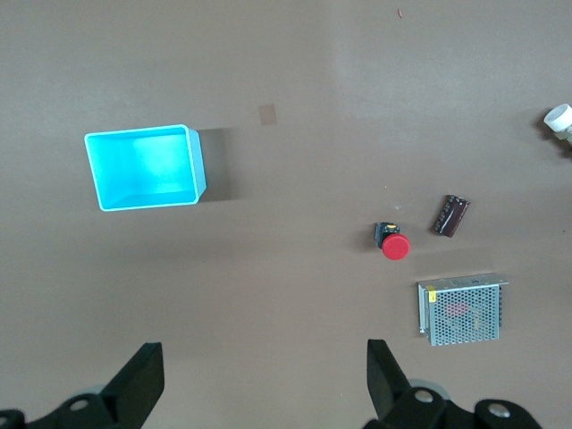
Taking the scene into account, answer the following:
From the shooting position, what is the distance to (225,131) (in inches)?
20.80

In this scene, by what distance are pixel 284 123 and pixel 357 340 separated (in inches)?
15.34

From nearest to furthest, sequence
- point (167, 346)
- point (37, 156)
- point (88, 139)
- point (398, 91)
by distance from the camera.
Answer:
point (88, 139) → point (398, 91) → point (37, 156) → point (167, 346)

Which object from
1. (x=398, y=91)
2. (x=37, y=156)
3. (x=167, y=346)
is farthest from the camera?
(x=167, y=346)

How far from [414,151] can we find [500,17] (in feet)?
0.693

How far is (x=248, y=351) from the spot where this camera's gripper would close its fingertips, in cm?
49.5

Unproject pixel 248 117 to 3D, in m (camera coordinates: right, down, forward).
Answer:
(-0.060, -0.152, 0.522)

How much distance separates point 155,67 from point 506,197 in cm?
57.2

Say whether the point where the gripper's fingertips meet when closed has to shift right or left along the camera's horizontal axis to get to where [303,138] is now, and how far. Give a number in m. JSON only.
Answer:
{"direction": "right", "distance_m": 0.033}

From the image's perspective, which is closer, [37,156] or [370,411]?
[37,156]

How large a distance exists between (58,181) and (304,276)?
429mm

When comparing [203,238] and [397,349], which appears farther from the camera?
[397,349]

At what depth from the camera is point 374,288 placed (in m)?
0.584

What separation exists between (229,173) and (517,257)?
48.8 cm

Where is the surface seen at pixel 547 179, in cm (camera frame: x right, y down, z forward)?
(39.9, -6.1, 52.9)

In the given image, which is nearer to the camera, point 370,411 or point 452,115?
point 452,115

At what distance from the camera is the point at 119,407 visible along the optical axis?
11.4 cm

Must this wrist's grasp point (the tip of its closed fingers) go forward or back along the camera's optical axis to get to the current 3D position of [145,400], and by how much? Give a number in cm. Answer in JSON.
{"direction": "back", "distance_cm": 3.3}

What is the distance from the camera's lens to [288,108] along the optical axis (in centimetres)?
51.7

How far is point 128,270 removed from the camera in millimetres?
591

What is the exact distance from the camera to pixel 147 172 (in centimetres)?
54.8

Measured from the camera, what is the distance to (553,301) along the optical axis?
57.9 centimetres

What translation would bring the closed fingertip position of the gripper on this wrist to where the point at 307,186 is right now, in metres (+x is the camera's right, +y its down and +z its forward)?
(0.039, -0.113, 0.381)

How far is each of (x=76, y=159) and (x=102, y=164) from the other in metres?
0.086

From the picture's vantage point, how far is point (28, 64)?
51.3 cm

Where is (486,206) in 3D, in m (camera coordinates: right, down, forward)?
(0.313, -0.018, 0.543)

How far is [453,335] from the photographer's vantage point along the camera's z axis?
563 millimetres
